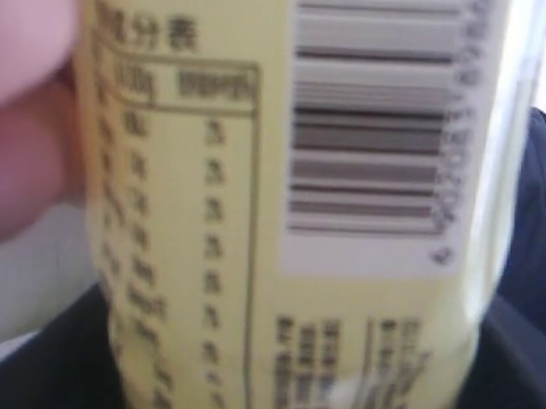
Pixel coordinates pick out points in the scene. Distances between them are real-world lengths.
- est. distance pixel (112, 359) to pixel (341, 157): 2 inches.
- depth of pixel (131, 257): 3 inches.
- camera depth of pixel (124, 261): 3 inches.
